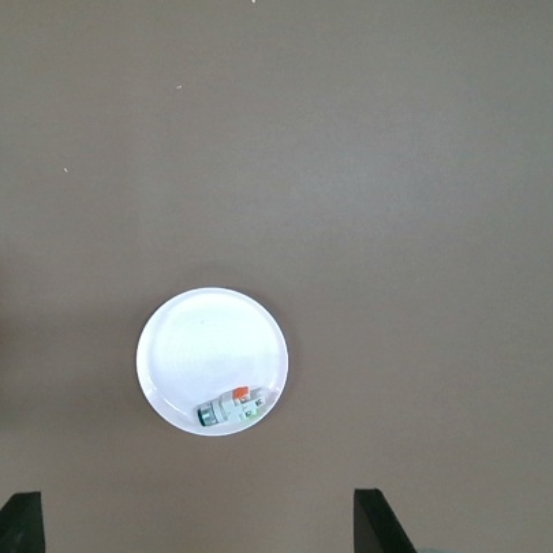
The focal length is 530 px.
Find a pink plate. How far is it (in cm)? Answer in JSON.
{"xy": [205, 339], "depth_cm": 65.5}
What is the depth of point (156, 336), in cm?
65.3
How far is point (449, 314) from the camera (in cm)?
64.6
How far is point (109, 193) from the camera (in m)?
0.64
